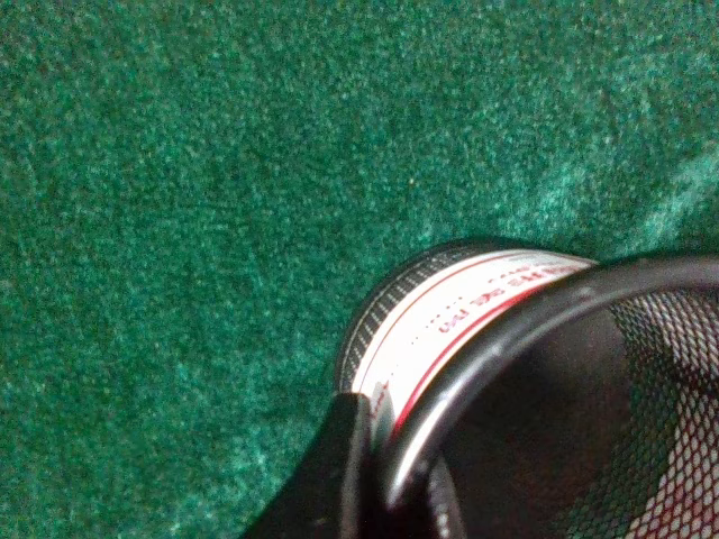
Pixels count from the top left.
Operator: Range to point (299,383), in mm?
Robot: 194 mm.
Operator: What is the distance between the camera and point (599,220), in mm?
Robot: 188 mm.
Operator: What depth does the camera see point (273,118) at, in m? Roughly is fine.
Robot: 0.18 m.
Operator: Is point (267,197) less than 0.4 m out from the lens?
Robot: Yes.
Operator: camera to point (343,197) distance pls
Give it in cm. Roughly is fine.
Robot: 19 cm.
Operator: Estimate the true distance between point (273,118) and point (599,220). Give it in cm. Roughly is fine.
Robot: 9 cm.
